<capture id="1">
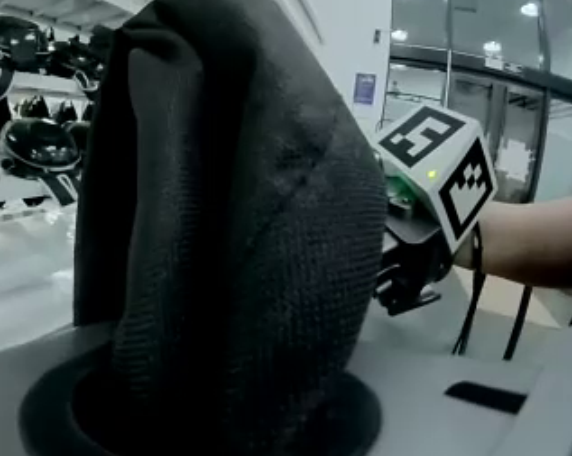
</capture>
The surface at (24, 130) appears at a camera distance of 0.743 m.
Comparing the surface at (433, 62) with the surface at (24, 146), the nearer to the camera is the surface at (24, 146).
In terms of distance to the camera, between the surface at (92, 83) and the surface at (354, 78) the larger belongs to the surface at (354, 78).
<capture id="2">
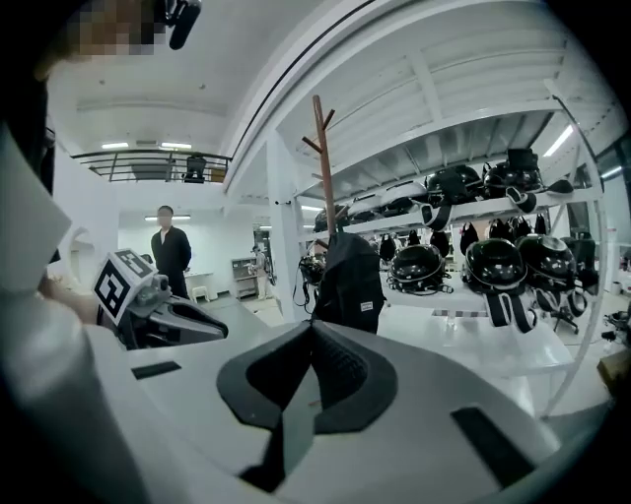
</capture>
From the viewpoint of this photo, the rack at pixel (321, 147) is 0.541 m away.
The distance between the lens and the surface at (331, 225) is 0.580 m.
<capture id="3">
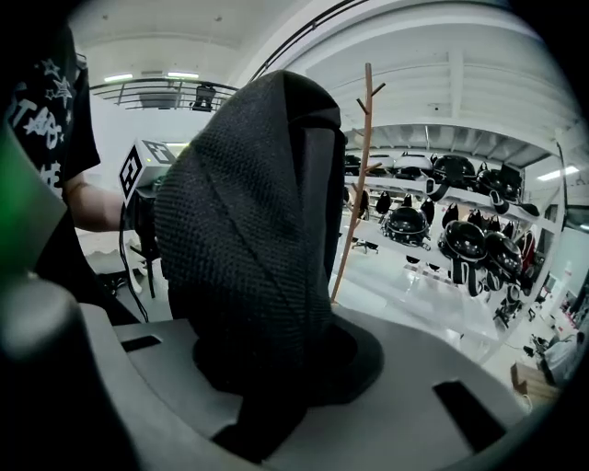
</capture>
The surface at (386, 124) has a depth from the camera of 0.726 m.
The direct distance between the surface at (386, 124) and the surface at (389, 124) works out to 0.028 m.
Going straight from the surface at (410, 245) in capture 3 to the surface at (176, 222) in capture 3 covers 1.170 m.
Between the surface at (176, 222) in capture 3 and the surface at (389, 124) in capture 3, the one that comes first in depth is the surface at (176, 222) in capture 3.
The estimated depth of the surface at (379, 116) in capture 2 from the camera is 1.432 m.
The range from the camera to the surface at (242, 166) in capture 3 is 0.081 m.
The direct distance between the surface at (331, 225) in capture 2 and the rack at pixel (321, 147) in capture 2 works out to 0.322 m.
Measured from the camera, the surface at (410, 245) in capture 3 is 0.814 m away.
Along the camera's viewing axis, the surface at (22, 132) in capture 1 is 0.740 m out.
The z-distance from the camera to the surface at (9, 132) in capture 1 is 0.722 m.
